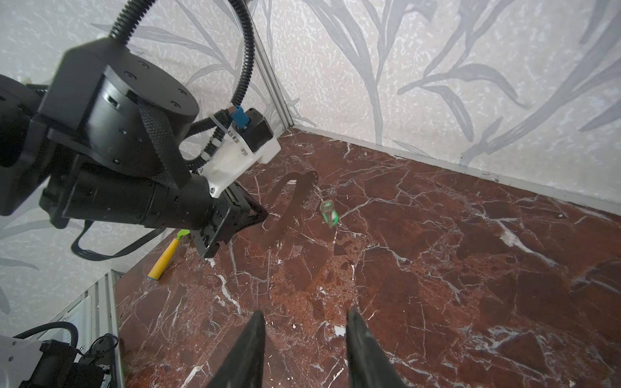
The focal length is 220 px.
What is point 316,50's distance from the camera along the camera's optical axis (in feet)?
1.83

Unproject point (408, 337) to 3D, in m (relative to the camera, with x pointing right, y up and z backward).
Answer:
(0.149, -0.187, -0.306)

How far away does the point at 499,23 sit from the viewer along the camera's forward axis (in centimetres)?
30.6

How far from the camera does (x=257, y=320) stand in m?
0.09

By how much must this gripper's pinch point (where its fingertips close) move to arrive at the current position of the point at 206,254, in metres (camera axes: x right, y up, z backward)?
(-0.100, -0.008, -0.136)

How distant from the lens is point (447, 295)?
1.055 feet

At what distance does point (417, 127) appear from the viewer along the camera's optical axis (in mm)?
497

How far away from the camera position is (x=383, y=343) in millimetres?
312

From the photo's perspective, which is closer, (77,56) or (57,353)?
(77,56)

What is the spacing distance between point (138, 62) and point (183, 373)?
1.496ft

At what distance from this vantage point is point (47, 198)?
0.16 m

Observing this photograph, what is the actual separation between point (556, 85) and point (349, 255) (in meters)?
0.38

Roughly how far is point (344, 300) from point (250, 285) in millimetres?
196

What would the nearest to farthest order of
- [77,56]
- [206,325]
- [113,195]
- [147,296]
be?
[77,56] < [113,195] < [206,325] < [147,296]

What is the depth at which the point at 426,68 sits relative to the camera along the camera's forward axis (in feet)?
1.34

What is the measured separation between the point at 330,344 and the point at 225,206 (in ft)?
0.86

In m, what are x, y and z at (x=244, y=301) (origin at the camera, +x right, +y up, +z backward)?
(-0.114, -0.197, -0.432)

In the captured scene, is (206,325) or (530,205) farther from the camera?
(206,325)

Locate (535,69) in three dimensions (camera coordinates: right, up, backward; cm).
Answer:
(33.1, 16.8, -31.0)

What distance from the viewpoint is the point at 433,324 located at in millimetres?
307

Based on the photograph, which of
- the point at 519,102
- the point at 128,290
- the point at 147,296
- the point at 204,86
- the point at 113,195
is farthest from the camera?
the point at 204,86

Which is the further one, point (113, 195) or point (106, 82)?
point (113, 195)

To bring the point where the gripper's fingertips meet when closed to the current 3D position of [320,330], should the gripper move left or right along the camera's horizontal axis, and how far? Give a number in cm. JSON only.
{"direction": "right", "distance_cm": 3.0}

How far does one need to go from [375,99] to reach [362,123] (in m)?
0.09

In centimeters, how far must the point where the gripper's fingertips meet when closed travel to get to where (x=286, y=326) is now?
32.3

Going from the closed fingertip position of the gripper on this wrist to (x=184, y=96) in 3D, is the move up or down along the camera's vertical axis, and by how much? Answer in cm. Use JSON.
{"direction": "up", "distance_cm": 12.3}

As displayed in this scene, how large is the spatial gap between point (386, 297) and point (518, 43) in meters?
0.39
